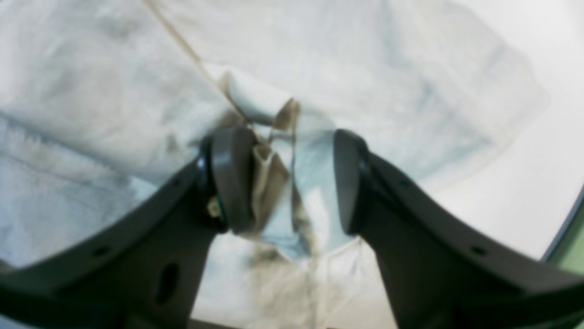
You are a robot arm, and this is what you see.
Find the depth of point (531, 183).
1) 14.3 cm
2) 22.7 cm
1
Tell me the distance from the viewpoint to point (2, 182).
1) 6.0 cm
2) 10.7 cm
2
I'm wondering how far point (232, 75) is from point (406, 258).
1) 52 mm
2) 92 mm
2
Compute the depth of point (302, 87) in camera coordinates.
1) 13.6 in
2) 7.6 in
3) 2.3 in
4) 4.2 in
4
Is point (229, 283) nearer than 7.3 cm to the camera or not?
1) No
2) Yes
1
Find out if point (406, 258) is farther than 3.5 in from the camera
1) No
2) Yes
1
